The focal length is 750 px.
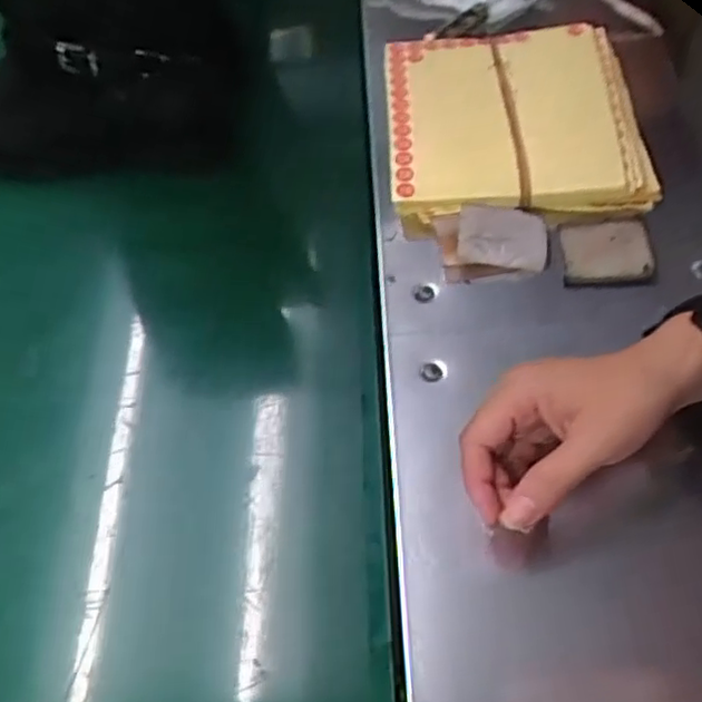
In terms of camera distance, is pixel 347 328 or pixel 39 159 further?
pixel 347 328

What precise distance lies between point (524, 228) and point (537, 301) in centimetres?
5.2

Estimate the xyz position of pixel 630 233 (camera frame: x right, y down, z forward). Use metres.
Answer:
(0.188, -0.079, 0.504)

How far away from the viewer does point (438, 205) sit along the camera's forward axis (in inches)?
20.71

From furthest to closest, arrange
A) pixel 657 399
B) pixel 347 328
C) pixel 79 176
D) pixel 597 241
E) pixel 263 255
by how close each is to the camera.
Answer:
pixel 347 328
pixel 263 255
pixel 79 176
pixel 597 241
pixel 657 399

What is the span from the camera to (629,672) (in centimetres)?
65.6

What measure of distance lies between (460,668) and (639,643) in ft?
0.521

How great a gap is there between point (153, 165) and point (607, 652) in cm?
58.4

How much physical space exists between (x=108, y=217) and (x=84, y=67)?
19.6cm

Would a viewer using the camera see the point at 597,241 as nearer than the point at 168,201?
Yes

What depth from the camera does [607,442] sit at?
0.367 meters

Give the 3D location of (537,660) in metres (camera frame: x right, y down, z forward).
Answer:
(0.168, 0.279, 0.674)

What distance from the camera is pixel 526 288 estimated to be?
503 millimetres

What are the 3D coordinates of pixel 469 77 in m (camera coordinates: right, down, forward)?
(0.093, -0.214, 0.586)

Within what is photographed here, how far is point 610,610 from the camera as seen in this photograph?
0.673m

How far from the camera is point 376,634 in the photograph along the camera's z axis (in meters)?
0.412

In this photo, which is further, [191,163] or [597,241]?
[191,163]

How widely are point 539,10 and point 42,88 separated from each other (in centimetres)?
43.3

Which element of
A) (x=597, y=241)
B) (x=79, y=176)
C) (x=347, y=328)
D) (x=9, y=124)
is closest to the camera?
(x=597, y=241)

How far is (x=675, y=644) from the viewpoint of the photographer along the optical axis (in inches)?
25.72

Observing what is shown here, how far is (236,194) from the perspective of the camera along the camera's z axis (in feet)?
2.497

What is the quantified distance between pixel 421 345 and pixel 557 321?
92 millimetres

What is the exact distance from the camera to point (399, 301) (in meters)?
0.503
